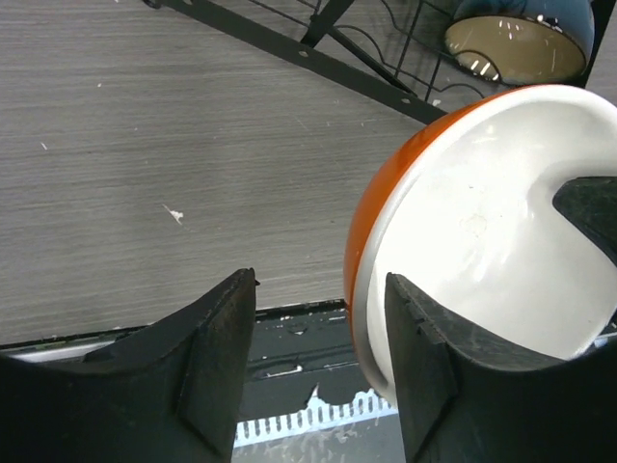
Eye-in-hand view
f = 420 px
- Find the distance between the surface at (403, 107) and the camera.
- 14.8 inches
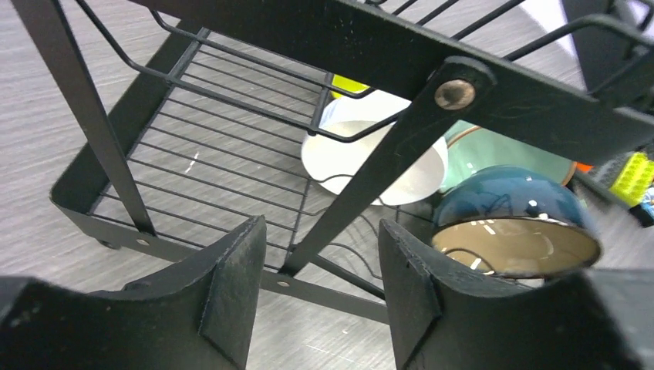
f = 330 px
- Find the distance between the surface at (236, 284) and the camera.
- 4.0 inches
